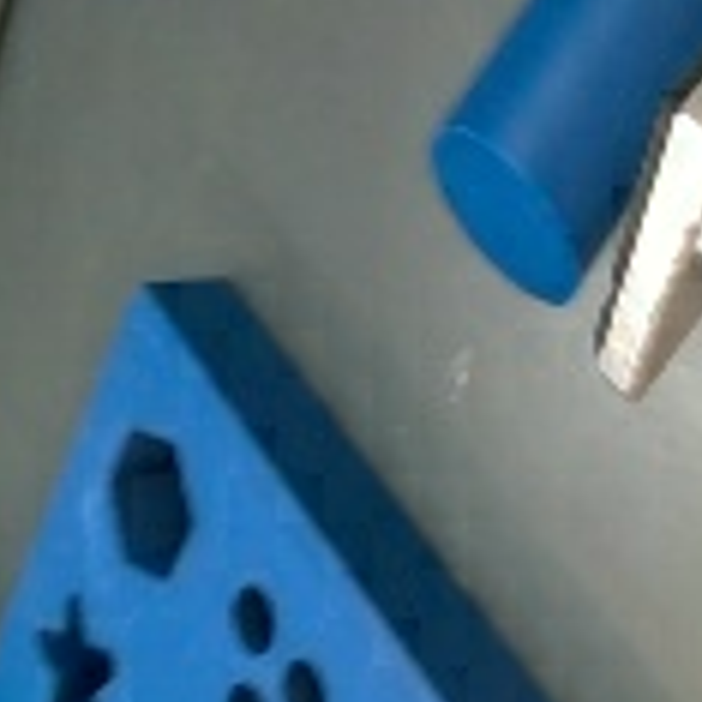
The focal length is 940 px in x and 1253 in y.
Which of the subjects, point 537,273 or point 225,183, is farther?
point 225,183

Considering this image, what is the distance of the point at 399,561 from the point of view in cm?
32.6

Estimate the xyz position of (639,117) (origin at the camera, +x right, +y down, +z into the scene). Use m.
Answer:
(0.060, -0.037, 0.194)

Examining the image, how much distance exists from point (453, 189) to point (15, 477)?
0.330 m

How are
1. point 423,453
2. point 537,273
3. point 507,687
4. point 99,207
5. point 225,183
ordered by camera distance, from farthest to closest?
point 99,207
point 225,183
point 423,453
point 507,687
point 537,273

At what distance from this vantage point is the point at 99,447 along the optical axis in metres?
0.365

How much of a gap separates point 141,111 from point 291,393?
127 millimetres

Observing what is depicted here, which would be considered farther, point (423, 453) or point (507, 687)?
point (423, 453)

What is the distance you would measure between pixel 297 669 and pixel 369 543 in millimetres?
41

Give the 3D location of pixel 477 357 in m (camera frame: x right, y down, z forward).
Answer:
(0.044, 0.001, 0.331)

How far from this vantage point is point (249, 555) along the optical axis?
1.073 feet

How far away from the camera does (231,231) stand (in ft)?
1.276

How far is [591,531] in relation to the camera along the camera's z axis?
313 mm

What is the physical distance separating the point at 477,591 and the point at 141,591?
4.92 inches

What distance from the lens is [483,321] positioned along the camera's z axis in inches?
12.97

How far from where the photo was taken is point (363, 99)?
0.351 metres

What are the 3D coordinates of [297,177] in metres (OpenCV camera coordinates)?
(-0.021, -0.052, 0.370)

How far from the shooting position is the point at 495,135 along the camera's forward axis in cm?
18.9

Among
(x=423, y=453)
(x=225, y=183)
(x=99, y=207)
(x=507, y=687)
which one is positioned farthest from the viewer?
(x=99, y=207)

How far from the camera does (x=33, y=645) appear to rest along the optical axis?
15.47 inches

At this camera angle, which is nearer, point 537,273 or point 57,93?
point 537,273

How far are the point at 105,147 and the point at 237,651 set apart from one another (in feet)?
0.625
